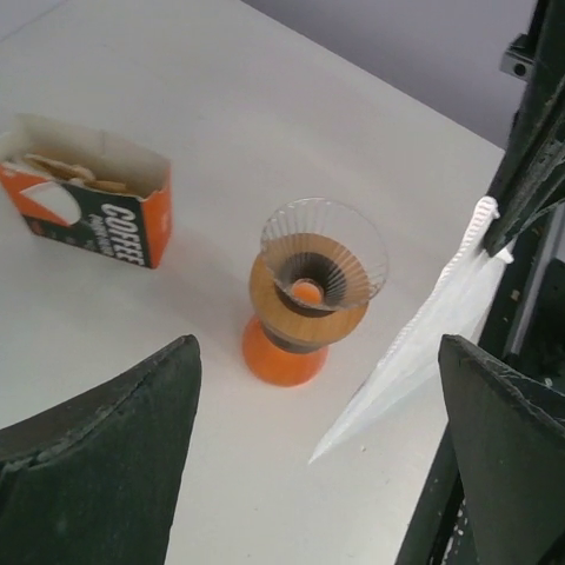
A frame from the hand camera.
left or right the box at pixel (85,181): Left.
